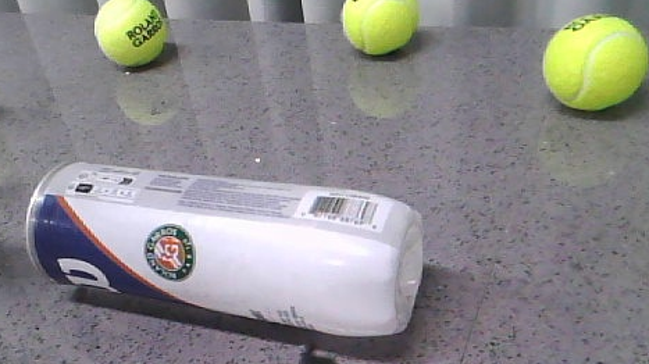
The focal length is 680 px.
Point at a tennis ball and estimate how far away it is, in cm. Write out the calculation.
Position in the image: (595, 64)
Edge pixels: (596, 14), (596, 110)
Size in pixels = 110 − 14 = 96 px
Physical size ≈ 6.4 cm
Depth = focal length × physical size / size in pixels = 680 × 6.4 / 96 = 45.3 cm
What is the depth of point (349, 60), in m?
0.63
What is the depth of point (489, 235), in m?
0.40
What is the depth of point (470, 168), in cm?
46.0
